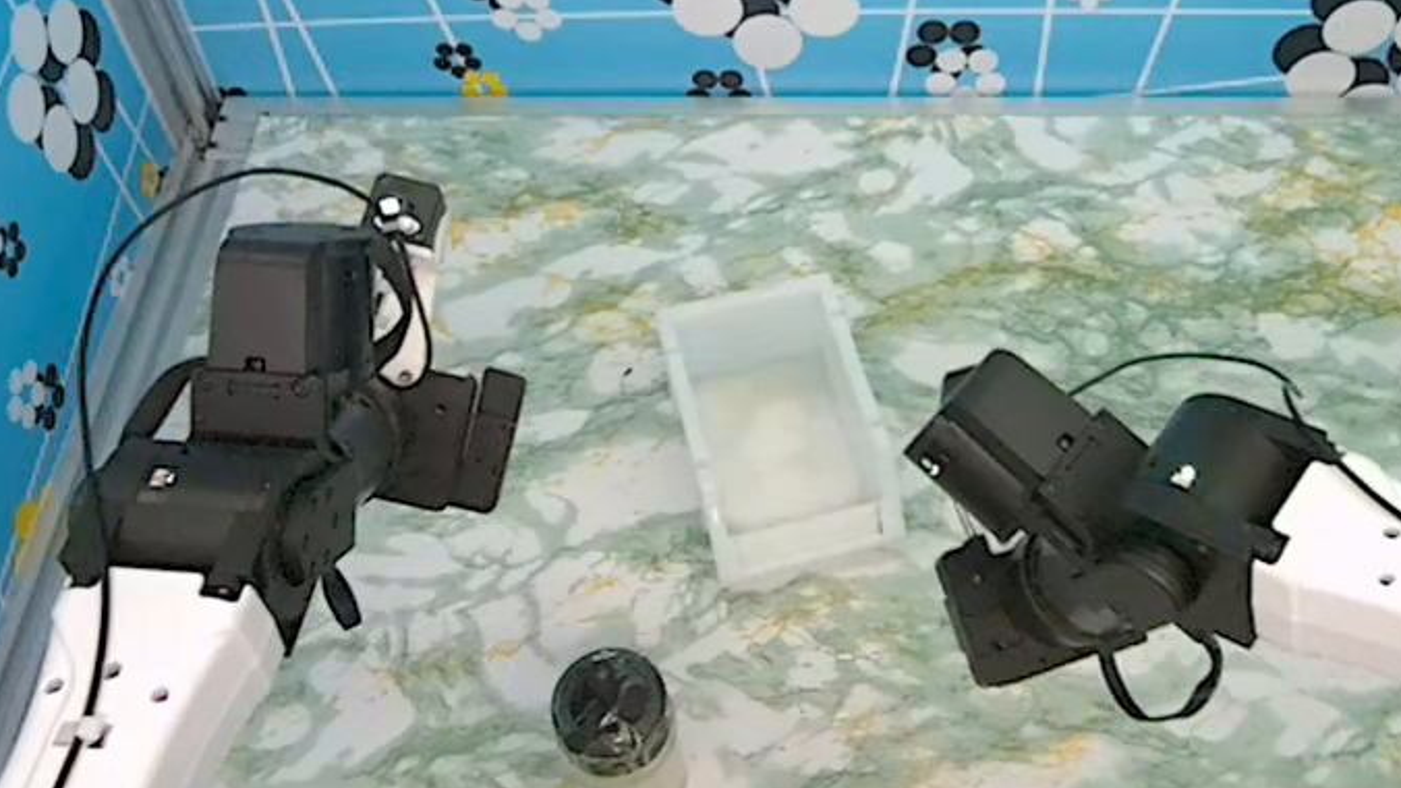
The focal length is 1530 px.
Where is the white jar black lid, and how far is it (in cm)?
(612, 714), 79.7 cm
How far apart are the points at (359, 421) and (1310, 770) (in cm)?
58.4
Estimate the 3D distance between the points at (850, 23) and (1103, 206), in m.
0.247
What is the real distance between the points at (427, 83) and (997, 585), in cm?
72.5
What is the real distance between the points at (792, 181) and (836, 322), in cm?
20.3
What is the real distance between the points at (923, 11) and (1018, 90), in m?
0.118
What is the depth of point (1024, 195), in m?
1.172
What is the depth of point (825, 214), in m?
1.165
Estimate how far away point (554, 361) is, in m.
1.074
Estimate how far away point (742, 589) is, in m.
0.958
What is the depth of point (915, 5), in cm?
120.0
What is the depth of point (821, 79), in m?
1.247
